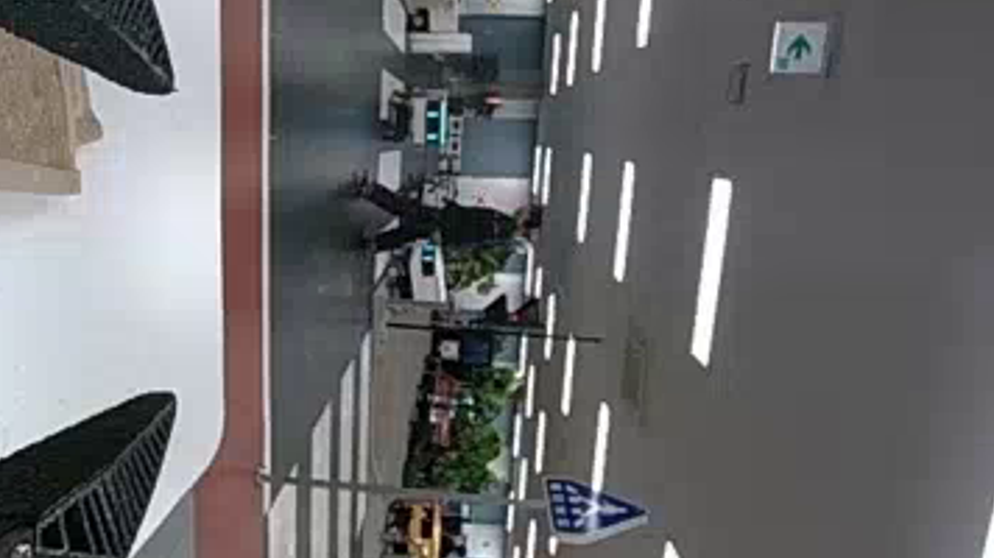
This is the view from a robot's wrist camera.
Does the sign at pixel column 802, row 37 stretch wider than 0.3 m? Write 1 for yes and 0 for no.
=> 0
